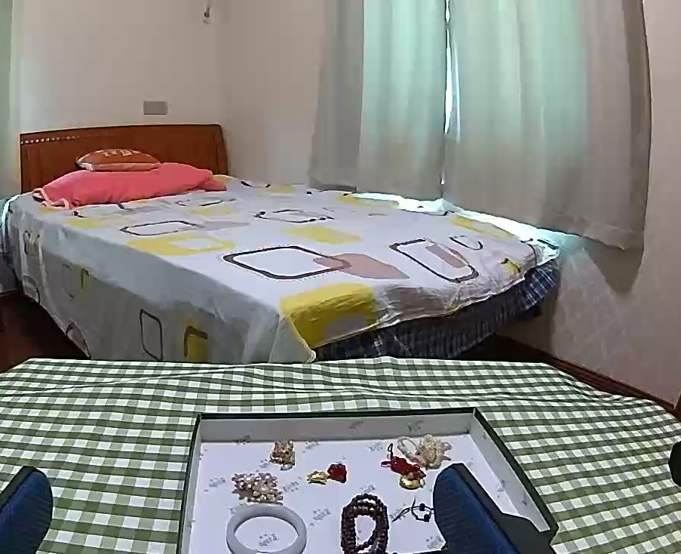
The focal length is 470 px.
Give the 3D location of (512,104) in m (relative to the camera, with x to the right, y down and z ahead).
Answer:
(0.726, -0.711, 1.731)

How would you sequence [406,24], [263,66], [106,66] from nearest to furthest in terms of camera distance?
1. [406,24]
2. [106,66]
3. [263,66]

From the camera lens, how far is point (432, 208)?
2113 mm

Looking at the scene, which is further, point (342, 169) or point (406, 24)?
point (342, 169)

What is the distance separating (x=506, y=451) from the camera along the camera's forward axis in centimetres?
45.7

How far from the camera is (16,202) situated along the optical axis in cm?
185.1

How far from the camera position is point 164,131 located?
2.675 m

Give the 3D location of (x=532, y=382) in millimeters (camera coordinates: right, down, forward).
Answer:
(336, 166, 737)

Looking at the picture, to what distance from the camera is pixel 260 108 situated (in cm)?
278.8

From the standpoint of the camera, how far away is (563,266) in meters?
1.781

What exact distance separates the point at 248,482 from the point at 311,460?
0.254 feet

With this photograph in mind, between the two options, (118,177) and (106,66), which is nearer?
(118,177)

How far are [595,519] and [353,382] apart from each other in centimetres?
40.1

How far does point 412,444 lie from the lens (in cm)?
51.0

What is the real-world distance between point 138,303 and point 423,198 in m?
1.440

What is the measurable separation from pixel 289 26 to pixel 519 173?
5.360 feet

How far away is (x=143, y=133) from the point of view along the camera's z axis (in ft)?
8.427

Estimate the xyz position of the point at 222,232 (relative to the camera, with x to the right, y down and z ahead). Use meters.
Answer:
(-0.321, -0.128, 1.256)

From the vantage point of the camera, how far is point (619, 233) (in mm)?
1543

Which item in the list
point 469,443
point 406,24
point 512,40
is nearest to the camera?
point 469,443

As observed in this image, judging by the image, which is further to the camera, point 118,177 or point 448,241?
point 118,177

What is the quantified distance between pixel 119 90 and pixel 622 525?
9.691ft

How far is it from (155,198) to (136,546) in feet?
6.718
